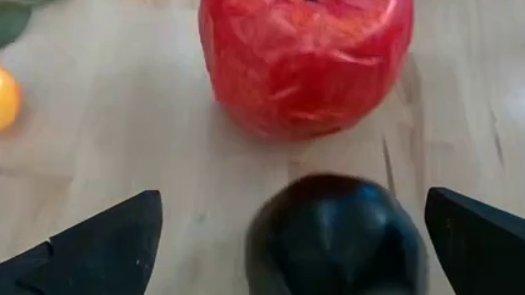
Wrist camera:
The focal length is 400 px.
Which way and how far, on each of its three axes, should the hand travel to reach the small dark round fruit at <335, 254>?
Move 1 cm to the right, 1 cm down and 1 cm back.

